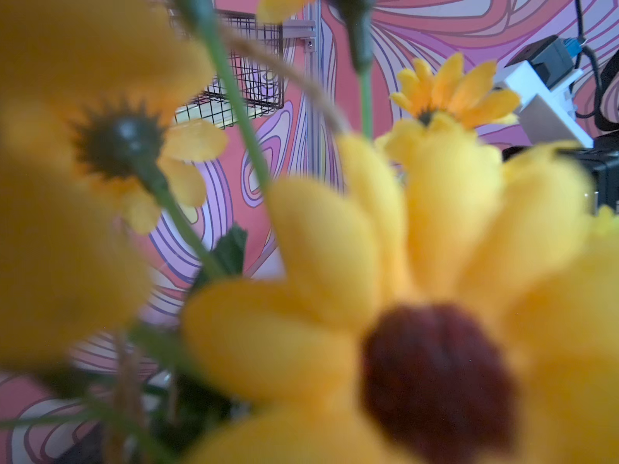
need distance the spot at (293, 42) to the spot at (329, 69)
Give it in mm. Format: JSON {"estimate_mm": 116}
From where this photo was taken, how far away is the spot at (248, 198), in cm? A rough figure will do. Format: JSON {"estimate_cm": 61}
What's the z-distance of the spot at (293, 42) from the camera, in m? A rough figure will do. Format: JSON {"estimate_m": 0.62}
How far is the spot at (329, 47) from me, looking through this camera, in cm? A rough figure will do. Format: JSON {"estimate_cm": 66}
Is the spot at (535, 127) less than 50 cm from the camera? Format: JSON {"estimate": true}
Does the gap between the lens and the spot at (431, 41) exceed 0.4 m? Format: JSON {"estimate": true}
